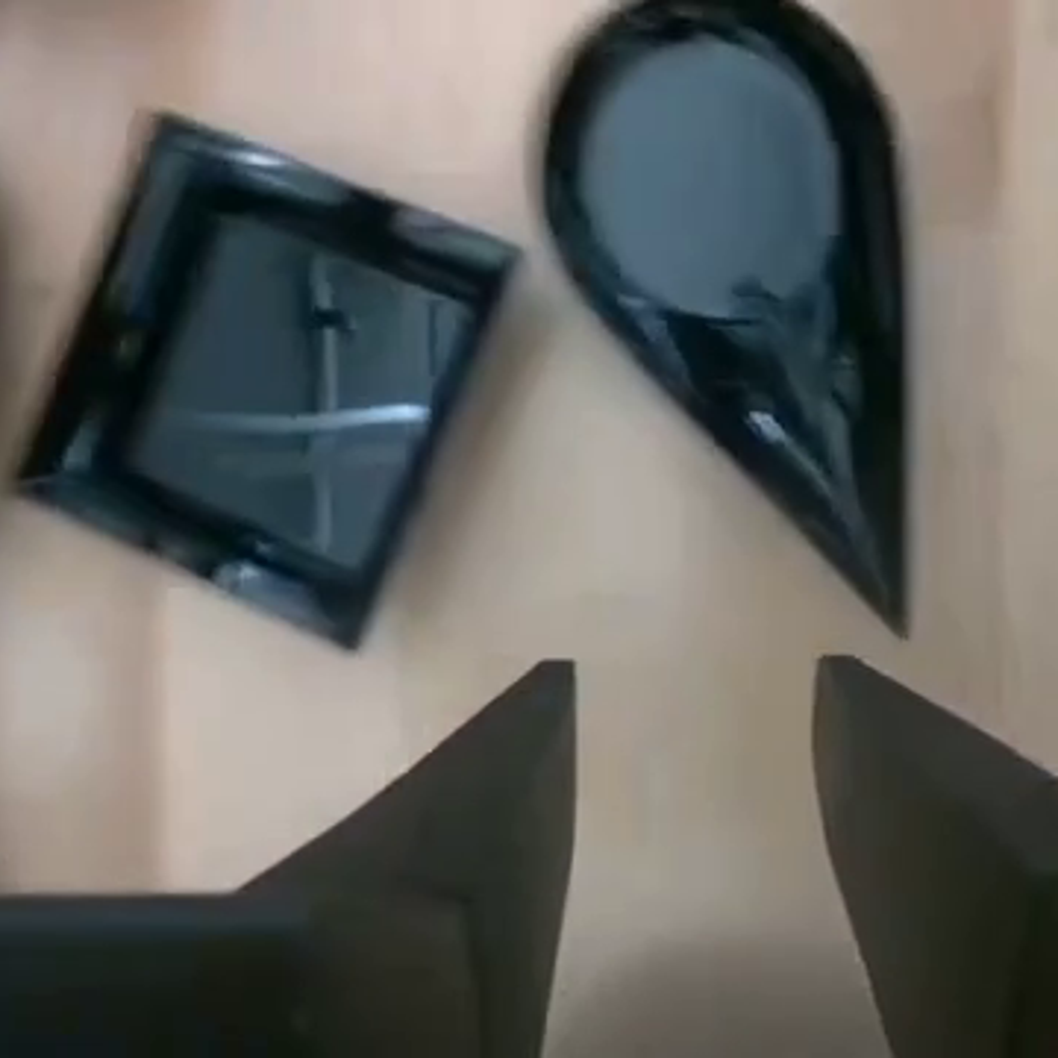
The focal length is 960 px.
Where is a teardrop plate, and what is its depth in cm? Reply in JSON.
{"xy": [742, 265], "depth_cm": 13.1}
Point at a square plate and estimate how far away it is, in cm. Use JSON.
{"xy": [268, 371], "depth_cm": 14.9}
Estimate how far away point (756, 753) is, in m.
0.142
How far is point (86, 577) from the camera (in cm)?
15.8
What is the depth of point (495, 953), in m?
0.062
